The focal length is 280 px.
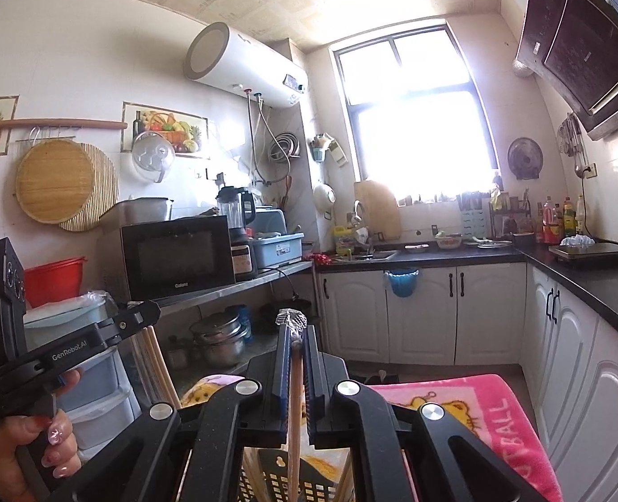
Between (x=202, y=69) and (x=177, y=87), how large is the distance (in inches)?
7.62

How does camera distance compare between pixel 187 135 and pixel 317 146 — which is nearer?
pixel 187 135

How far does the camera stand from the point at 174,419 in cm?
5.9

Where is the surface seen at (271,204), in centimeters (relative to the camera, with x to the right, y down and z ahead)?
(-27.2, -34.3, 198.9)

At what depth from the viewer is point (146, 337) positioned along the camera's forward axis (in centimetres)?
18.9

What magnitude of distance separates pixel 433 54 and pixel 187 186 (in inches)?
87.65

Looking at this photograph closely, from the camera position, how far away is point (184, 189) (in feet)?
4.45

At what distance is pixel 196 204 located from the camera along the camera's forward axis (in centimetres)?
142.2

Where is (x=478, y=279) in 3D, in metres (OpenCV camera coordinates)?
(0.889, 0.134, 1.237)

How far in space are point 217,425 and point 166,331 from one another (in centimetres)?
132.3

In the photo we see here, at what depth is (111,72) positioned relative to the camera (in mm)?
914

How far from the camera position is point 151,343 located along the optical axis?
0.616 feet

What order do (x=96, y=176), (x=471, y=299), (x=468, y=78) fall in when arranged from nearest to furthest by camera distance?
(x=96, y=176) < (x=471, y=299) < (x=468, y=78)

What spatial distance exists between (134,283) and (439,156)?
2081 millimetres

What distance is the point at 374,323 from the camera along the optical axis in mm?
1568

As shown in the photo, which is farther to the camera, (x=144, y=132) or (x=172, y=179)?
(x=172, y=179)

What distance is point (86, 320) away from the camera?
1.928ft
